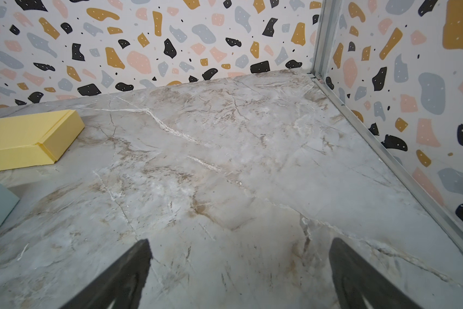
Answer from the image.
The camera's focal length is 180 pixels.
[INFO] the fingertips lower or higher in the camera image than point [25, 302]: higher
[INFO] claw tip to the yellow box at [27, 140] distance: 0.420 m
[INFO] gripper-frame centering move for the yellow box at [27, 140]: 0.354 m to the left / 0.048 m down
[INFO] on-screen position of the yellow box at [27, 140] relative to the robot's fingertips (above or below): above
